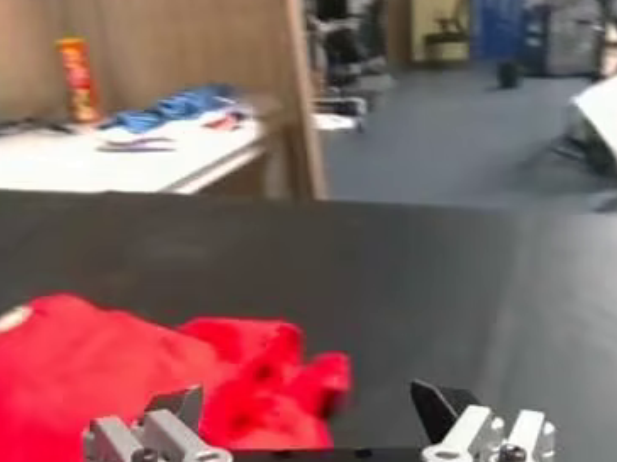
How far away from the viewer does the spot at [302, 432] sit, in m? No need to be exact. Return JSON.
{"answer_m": 0.27}
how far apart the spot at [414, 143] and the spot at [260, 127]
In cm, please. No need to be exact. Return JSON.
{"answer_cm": 297}
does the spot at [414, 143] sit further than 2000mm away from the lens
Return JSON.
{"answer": true}
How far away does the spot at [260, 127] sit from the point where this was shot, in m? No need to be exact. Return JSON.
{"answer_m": 1.16}
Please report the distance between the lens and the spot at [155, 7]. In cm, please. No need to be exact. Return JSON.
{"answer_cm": 147}
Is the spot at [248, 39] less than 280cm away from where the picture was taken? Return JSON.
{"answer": true}
